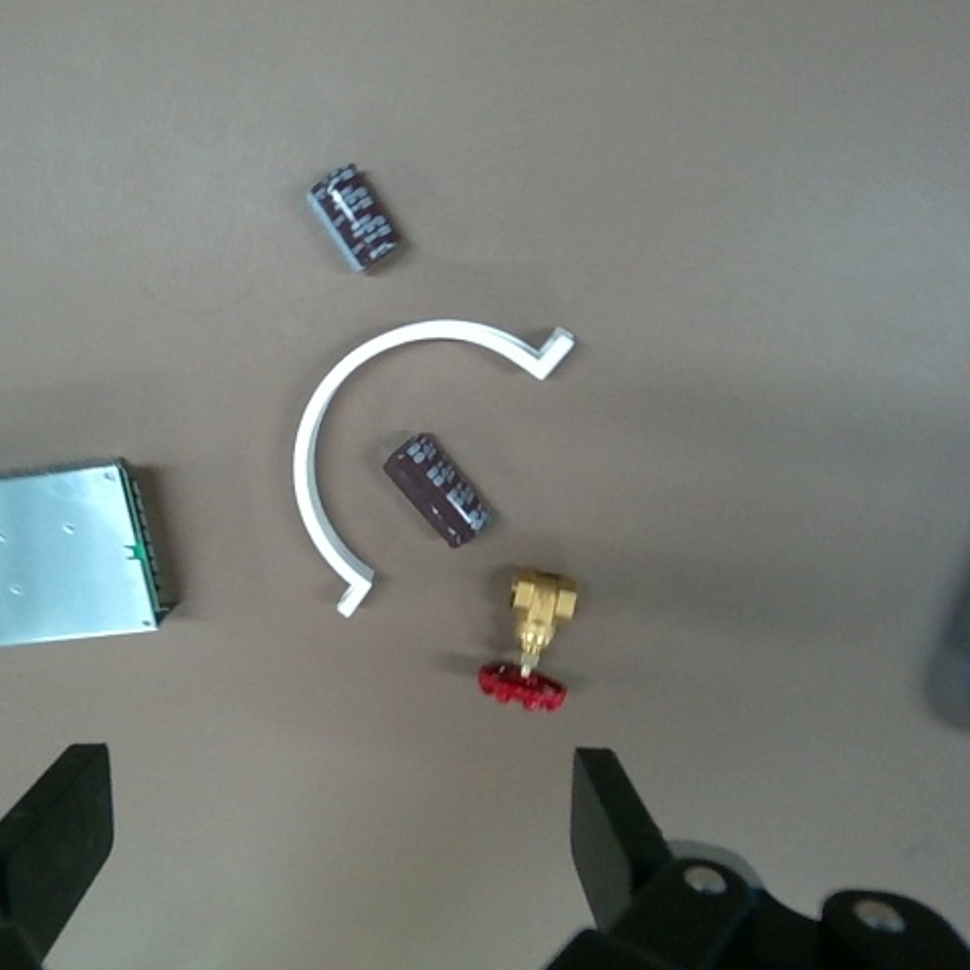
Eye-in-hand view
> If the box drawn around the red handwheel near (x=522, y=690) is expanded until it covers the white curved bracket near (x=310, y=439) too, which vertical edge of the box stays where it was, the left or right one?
right
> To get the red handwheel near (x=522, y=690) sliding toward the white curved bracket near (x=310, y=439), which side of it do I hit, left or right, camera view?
right
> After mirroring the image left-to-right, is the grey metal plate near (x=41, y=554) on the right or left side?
right
